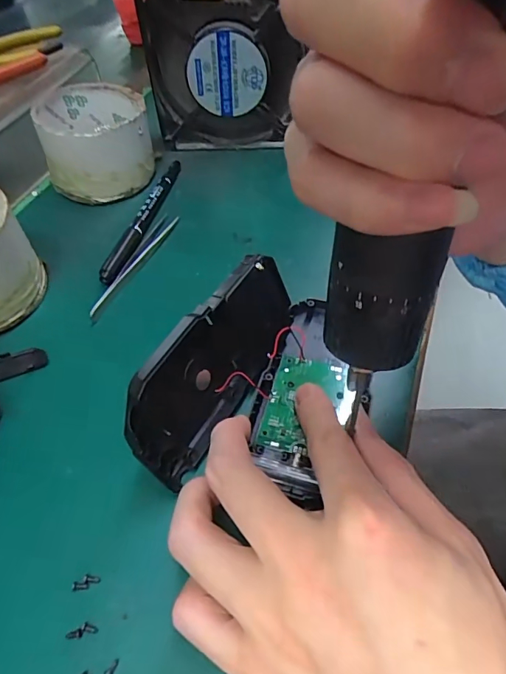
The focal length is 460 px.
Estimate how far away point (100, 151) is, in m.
0.330
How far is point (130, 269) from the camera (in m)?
0.303
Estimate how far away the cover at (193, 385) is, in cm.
22.5
